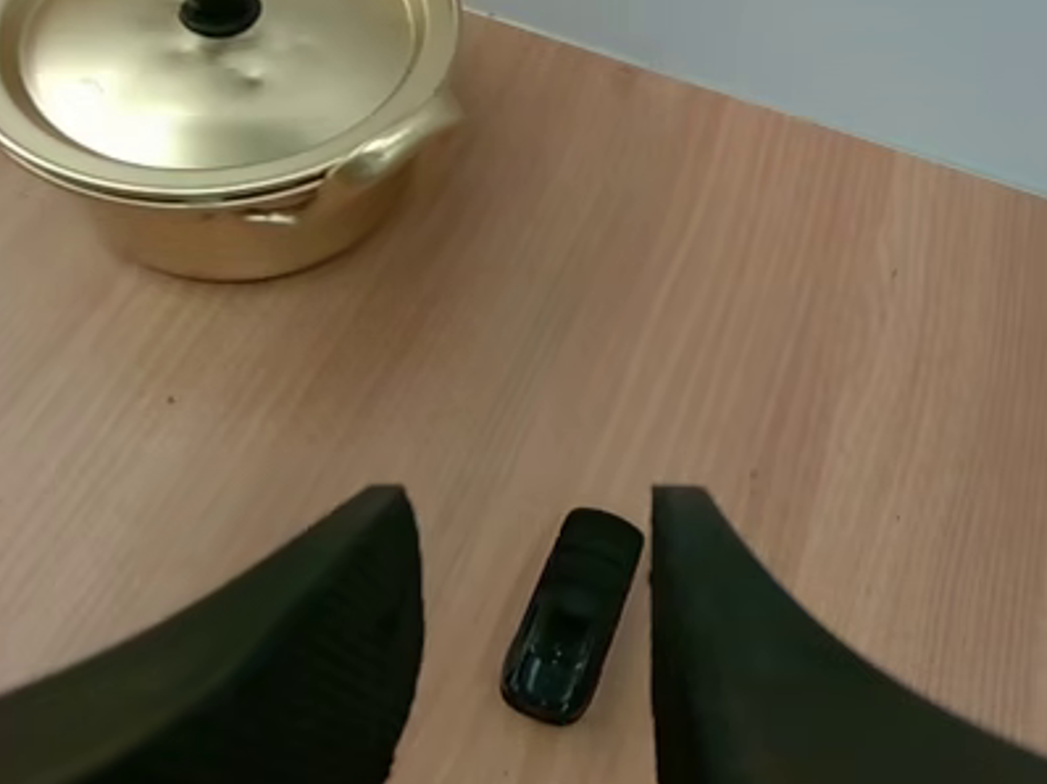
Across, is the car at (x=572, y=611) bigger than 0.06 m?
[A] Yes
[B] No
Answer:
[B]
How long does the car at (x=572, y=611) measure from end to end?
[A] 0.030 m
[B] 0.065 m
Answer:
[B]
How far away from the viewer does the car at (x=572, y=611) sit?
[A] 0.437 m
[B] 0.307 m
Answer:
[B]
